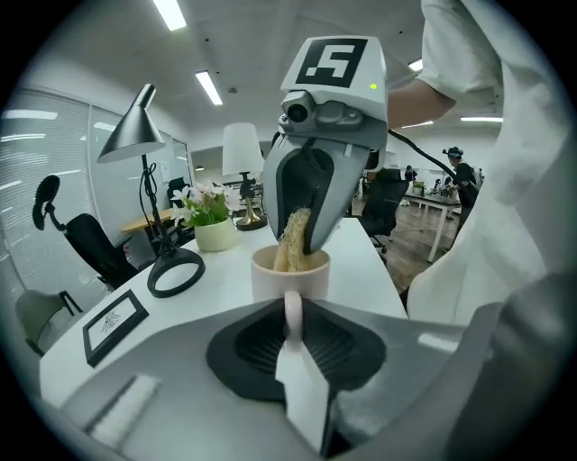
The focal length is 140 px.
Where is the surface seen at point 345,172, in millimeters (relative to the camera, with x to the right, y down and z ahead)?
(45, -47, 99)

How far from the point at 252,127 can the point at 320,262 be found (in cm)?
48.9

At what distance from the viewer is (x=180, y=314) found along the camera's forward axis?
0.532 feet

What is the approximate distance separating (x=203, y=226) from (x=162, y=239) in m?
0.132

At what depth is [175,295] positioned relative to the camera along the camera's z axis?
19.8cm

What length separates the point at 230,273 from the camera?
264 mm

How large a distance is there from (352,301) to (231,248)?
0.322 m

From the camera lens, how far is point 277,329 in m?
0.085

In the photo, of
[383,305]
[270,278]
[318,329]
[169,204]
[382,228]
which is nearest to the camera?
[318,329]

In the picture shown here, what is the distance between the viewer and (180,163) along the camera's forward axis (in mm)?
2526

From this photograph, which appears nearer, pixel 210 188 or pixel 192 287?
pixel 192 287

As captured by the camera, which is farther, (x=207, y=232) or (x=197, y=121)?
(x=197, y=121)

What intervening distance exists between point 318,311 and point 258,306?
1.69 inches

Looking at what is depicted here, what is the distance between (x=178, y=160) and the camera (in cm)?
241.0

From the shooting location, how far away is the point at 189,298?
0.196 meters

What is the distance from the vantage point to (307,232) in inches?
4.35

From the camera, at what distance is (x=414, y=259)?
1311 mm

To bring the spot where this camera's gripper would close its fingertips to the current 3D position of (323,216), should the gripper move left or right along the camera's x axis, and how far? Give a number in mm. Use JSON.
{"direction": "right", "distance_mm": 19}

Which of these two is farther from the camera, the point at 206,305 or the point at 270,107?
the point at 270,107

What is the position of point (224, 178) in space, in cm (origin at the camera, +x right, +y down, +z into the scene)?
(-194.0, -158.3, 366.6)

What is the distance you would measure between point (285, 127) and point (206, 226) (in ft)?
1.057

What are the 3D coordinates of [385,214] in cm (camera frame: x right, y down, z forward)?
(98.9, -17.7, 123.1)

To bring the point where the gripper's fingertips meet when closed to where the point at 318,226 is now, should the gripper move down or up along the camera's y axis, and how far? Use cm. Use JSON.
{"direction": "up", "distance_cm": 5.8}

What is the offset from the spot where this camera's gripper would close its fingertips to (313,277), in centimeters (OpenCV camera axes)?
(1.4, -1.1, 1.1)

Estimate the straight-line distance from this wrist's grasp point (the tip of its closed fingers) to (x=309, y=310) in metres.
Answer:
0.022

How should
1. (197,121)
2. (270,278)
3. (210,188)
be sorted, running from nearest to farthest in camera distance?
(270,278)
(210,188)
(197,121)

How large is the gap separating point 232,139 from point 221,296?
45.1cm
